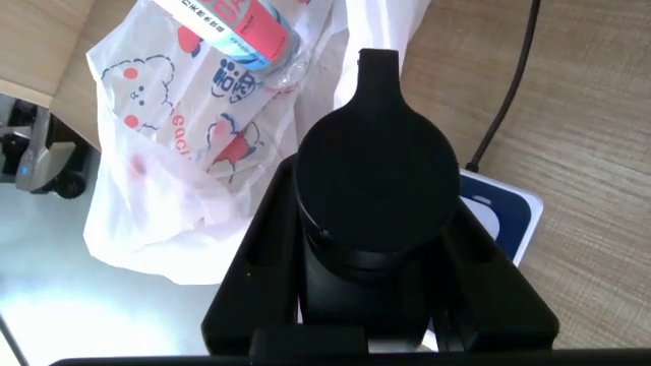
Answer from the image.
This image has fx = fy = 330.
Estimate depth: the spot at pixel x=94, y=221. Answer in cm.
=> around 28.2 cm
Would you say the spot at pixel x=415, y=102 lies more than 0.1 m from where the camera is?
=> yes
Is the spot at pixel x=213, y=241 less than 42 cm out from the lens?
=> yes
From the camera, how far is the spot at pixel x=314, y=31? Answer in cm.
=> around 33.3 cm
